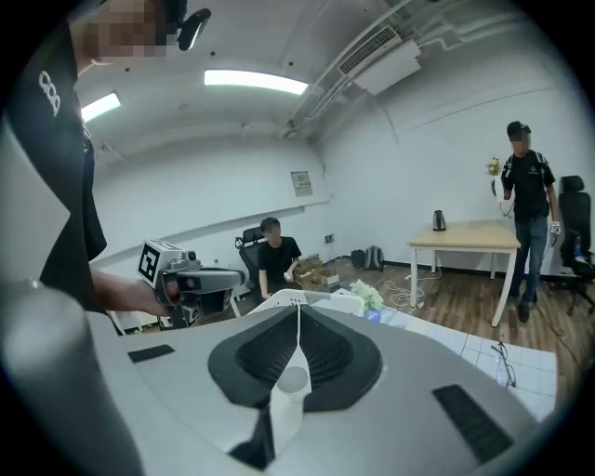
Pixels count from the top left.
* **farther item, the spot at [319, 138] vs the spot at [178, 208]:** the spot at [319, 138]
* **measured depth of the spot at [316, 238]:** 3.1m
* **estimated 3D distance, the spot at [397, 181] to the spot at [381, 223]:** 0.8m
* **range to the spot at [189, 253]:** 0.2m
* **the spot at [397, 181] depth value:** 1.9m
